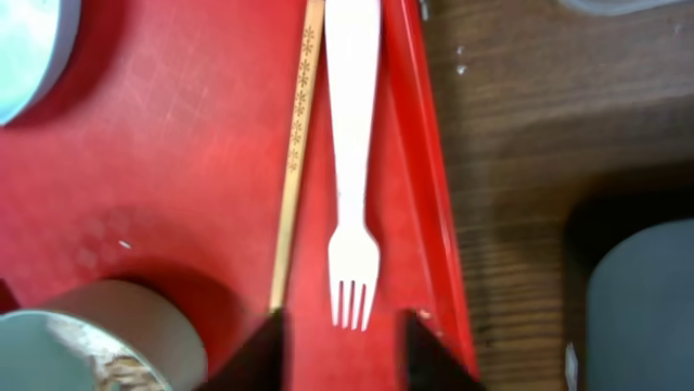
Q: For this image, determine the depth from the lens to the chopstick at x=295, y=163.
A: about 17 centimetres
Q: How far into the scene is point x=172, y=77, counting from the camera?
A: about 17 centimetres
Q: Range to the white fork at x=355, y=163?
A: about 16 centimetres
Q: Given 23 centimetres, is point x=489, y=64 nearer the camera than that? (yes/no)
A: yes
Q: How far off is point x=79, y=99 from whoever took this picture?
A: about 18 centimetres
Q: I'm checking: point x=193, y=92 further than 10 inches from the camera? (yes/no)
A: no
